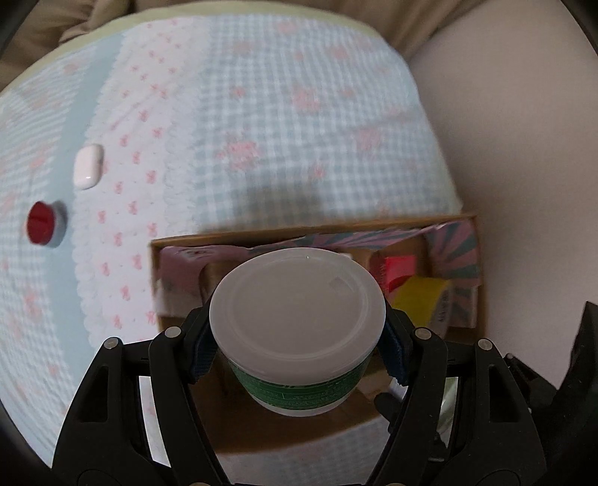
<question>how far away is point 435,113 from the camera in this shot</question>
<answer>20.2 in</answer>
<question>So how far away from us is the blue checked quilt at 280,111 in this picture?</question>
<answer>9.9 in</answer>
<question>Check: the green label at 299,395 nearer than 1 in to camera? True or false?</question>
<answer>False</answer>
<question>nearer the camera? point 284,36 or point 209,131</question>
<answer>Point 209,131</answer>
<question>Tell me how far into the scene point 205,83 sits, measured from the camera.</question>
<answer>9.2 in</answer>
